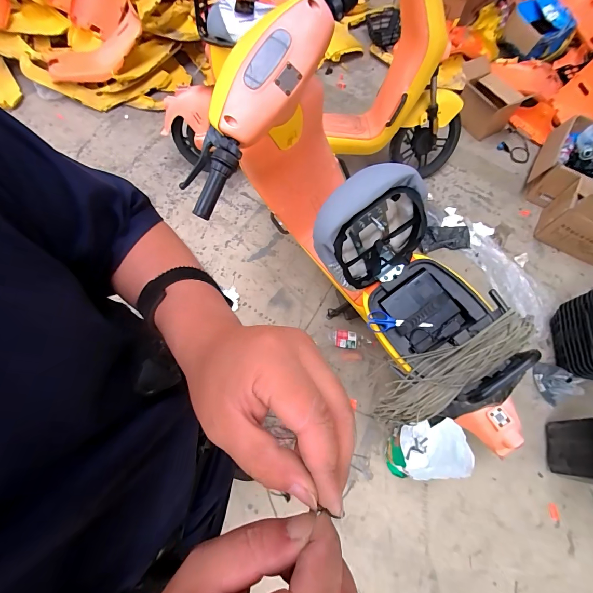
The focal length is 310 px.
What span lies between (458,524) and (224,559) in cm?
141.3

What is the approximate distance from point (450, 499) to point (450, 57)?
8.323ft

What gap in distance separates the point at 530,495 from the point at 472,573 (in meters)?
0.362

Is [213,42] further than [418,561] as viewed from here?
Yes

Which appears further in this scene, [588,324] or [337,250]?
[588,324]

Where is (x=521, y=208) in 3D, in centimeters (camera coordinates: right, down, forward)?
(123.5, -48.4, 170.1)

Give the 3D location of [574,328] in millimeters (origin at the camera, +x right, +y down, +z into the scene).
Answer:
(1143, 131, 1272)

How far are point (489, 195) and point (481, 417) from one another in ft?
4.405

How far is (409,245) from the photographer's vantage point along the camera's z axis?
0.859 meters

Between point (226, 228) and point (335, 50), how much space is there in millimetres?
1545

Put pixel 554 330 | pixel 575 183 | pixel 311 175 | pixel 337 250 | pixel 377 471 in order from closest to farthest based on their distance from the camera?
1. pixel 337 250
2. pixel 311 175
3. pixel 377 471
4. pixel 554 330
5. pixel 575 183

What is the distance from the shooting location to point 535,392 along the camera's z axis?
1.343 meters

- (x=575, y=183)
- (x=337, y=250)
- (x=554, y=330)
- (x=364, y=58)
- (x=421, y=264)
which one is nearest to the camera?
(x=337, y=250)

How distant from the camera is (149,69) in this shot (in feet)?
6.767

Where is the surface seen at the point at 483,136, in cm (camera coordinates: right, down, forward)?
(112.4, -96.2, 185.9)

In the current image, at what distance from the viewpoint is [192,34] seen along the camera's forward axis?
2150mm

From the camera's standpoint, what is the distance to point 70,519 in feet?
0.641

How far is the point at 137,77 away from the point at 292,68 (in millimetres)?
2061

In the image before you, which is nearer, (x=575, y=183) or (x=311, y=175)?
(x=311, y=175)

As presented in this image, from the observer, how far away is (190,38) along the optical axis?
218.3 cm

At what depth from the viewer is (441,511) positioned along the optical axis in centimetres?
117.3

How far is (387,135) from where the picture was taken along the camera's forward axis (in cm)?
144.2

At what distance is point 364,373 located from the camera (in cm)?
137.0
